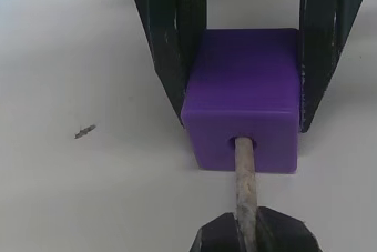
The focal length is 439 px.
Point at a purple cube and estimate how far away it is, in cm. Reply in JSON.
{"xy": [243, 98], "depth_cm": 10.4}
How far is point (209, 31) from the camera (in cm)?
11.9
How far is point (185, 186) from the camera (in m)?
0.125
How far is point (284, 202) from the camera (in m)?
0.118
